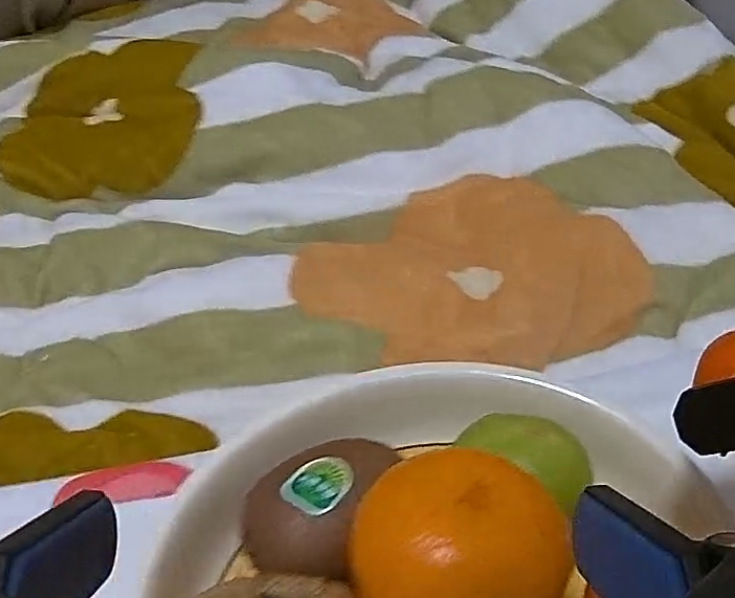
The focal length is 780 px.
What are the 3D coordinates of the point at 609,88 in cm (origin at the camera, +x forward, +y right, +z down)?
(84.2, 27.7, -24.1)

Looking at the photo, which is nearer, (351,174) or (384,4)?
(351,174)

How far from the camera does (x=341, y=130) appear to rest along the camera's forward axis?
2.365 ft

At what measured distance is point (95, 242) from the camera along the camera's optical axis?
0.691 m

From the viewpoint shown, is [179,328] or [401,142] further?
[401,142]

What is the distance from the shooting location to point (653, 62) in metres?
0.831

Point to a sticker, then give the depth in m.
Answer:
(317, 501), 0.235 m

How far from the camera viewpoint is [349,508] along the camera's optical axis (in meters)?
0.235

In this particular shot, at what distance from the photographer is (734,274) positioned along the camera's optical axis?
59.0cm

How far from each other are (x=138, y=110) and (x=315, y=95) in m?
0.197

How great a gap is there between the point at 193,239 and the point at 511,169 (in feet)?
0.958

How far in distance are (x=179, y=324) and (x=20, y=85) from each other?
495mm

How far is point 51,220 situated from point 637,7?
0.704m

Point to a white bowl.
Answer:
(658,444)

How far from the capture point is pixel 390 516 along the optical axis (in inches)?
7.38

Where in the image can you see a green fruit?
(528,449)

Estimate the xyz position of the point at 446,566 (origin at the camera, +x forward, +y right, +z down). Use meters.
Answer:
(0.179, 0.019, 0.064)

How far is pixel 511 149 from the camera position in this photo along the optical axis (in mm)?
703

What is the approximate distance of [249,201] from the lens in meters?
0.706

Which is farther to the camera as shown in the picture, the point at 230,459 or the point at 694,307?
the point at 694,307
